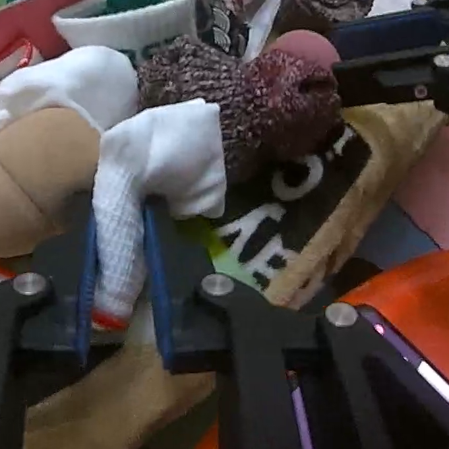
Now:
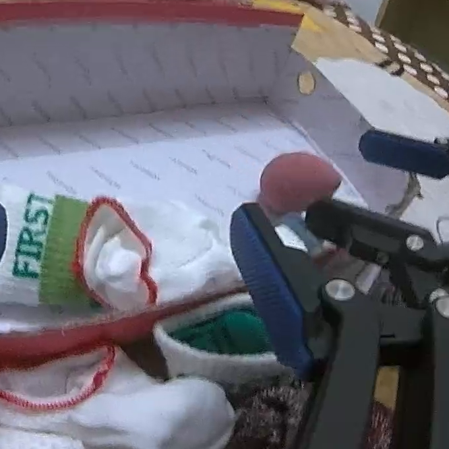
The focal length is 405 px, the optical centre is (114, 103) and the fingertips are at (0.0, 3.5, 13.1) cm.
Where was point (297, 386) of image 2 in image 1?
[189, 42]
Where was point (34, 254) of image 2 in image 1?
out of view
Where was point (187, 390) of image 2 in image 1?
[90, 50]
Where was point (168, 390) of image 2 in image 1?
[74, 53]
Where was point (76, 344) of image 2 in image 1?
out of view
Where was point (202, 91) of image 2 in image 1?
out of view
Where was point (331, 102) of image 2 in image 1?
out of view
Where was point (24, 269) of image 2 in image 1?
out of view
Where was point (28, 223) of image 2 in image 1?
out of view
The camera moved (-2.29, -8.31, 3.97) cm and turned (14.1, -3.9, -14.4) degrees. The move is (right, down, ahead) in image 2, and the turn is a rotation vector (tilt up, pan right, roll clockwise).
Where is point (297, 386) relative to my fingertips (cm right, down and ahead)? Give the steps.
Same point in image 1: (189, 42)
Lens distortion: too large to triangulate
Depth by eye: about 11.1 cm
Right of the camera: about 6.8 cm
Down from the camera: about 10.5 cm
Offset = (right, down, depth) - fingertips = (6.8, 10.5, 11.1) - (0.0, 3.5, 13.1) = (6.8, 7.0, -2.0) cm
Between the fingers? no
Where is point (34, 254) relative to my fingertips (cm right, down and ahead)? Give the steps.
Same point in image 1: out of view, so can't triangulate
Depth by eye: about 16.0 cm
Right of the camera: about -3.4 cm
Down from the camera: about 6.4 cm
Offset = (right, down, depth) - fingertips = (-3.4, 6.4, 16.0) - (0.0, 3.5, 13.1) = (-3.4, 2.9, 2.9) cm
Between the fingers? no
